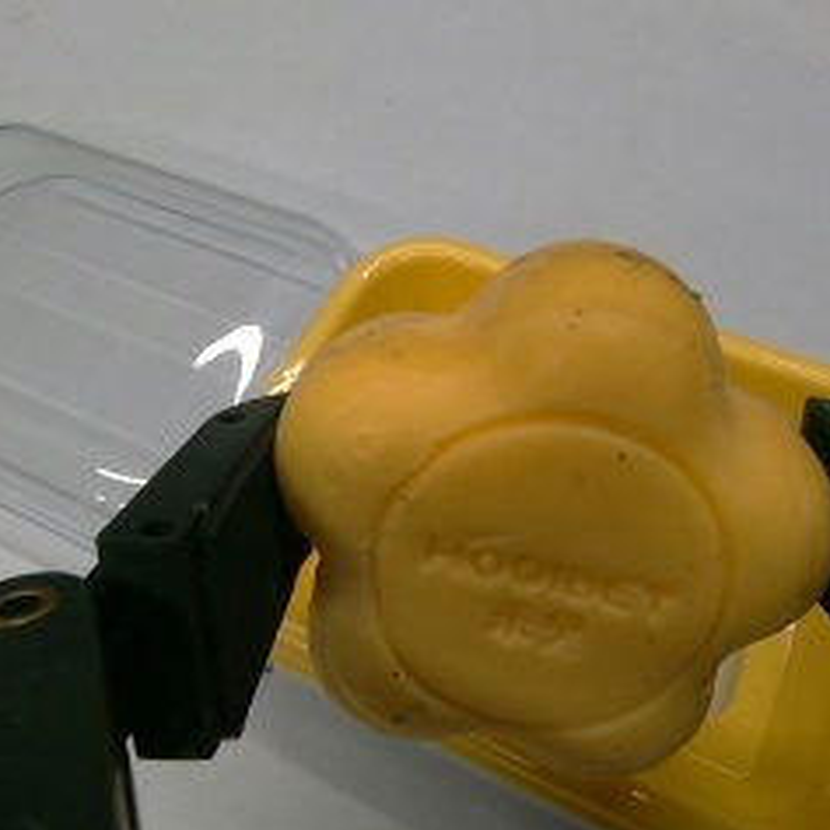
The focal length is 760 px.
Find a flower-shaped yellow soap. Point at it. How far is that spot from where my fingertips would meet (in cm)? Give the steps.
Where the fingertips would meet: at (542, 464), depth ≈ 11.2 cm
Flower-shaped yellow soap: at (562, 502), depth ≈ 7.0 cm
Forward = object depth − fingertip depth = 7.0 − 11.2 = -4.2 cm
Right of the fingertips ≈ -0.1 cm
Down from the fingertips ≈ 0.1 cm
Distance = √(forward² + right² + down²) = √((-4.2)² + (-0.1)² + 0.1²) = 4.2 cm
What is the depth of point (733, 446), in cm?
7.2
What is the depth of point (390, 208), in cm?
22.2
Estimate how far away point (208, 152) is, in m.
0.236
